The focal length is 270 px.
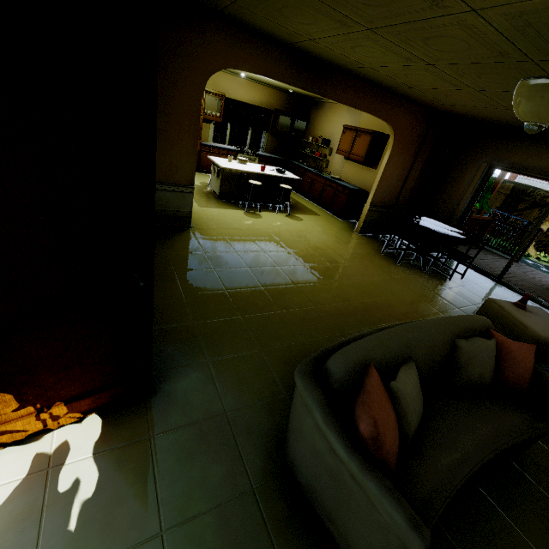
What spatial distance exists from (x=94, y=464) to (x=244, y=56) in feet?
15.3

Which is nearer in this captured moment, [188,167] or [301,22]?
[301,22]

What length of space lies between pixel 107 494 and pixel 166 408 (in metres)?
0.53

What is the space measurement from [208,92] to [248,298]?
708 centimetres

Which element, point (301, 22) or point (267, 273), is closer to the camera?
point (301, 22)

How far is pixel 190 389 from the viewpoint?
2.08 metres

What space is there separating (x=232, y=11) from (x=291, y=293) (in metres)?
3.29

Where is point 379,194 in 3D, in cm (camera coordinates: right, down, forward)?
(242, -185, 632)

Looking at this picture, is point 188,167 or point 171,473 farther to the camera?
point 188,167

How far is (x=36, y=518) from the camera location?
1.31m

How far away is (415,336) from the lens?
1.79m

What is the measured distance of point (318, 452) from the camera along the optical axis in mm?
1399

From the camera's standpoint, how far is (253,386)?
2227 millimetres

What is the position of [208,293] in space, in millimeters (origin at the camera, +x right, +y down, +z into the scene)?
(-760, 223, 3178)

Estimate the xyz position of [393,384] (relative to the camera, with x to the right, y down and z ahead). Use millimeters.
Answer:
(637, 591, 1472)

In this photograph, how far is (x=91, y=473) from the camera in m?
1.51

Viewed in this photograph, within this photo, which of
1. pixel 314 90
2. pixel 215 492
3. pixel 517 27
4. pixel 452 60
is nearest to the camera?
pixel 215 492

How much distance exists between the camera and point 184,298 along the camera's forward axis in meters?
3.00

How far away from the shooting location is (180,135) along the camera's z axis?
3916mm

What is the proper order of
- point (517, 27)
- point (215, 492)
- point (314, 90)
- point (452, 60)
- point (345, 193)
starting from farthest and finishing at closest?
point (345, 193)
point (314, 90)
point (452, 60)
point (517, 27)
point (215, 492)

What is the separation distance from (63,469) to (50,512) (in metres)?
0.19

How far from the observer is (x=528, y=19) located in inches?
70.1

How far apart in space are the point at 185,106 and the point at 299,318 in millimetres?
3243
